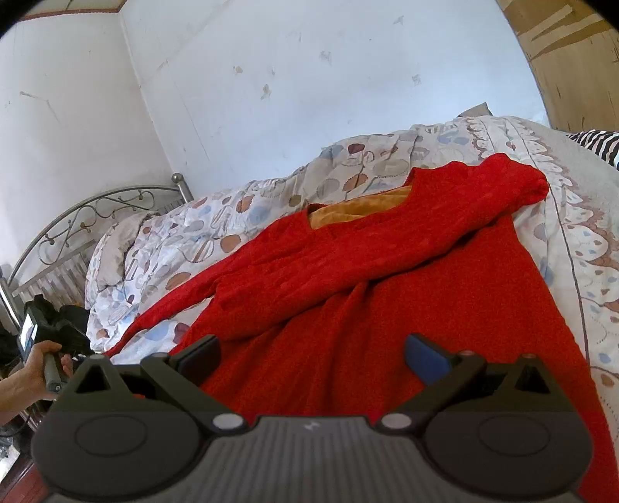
depth of the spot at <372, 186>
About 18.8 inches
Length of the straight line joining the spot at <372, 186> and the spot at <433, 403>?
About 18.0 inches
Give me the direct distance from the spot at <191, 103> to the spot at <79, 289>.
About 54.5 inches
Say the depth of the spot at <433, 403>.
About 2.4 inches
Range to the spot at <256, 61>?
About 51.8 inches
